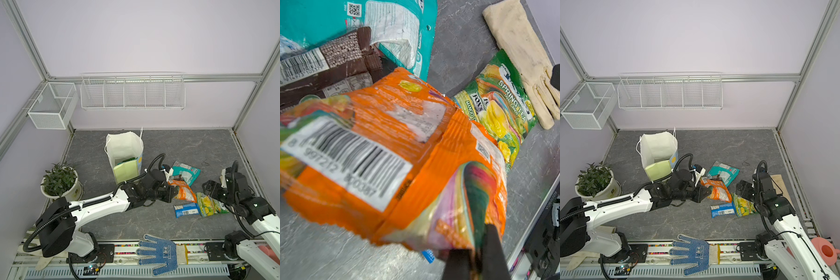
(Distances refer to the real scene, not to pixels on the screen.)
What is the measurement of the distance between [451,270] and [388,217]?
0.026 metres

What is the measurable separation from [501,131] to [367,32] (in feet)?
0.648

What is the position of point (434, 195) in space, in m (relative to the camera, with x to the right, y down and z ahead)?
(0.006, 0.018, 0.076)

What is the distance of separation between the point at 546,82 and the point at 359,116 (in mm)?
406

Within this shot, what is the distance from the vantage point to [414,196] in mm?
75

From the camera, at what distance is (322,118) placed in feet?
0.296

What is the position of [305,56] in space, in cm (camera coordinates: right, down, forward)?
(-8.8, -6.4, 19.1)

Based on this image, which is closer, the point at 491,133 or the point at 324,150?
the point at 324,150

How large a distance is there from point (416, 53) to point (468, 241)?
18.8 cm

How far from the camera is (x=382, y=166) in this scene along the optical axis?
0.257ft

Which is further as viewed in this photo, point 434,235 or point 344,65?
point 344,65

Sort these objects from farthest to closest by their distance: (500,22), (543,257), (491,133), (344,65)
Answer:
(500,22), (543,257), (491,133), (344,65)

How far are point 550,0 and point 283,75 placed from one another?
0.539 meters

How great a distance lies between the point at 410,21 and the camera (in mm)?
212

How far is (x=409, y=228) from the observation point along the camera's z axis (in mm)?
72

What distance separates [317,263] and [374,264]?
0.047 m

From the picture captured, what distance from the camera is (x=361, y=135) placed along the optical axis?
3.46 inches

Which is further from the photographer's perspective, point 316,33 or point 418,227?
point 316,33

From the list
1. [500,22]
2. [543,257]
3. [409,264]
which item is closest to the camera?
[409,264]

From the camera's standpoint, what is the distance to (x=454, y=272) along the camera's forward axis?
7.0cm

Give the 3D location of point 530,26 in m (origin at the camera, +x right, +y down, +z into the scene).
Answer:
(0.234, -0.228, 0.394)

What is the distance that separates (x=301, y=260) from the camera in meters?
0.207

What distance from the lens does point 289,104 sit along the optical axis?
0.613 feet
